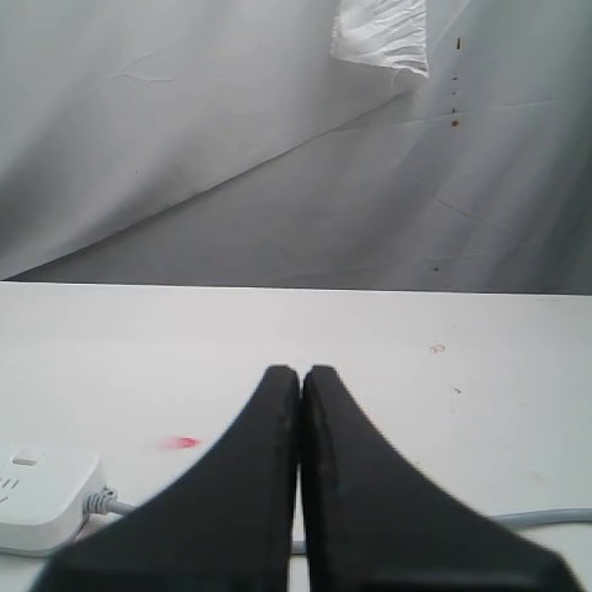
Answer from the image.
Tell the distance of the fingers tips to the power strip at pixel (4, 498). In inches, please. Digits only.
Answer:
13.3
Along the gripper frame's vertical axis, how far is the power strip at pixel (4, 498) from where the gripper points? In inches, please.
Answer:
down by 7.6
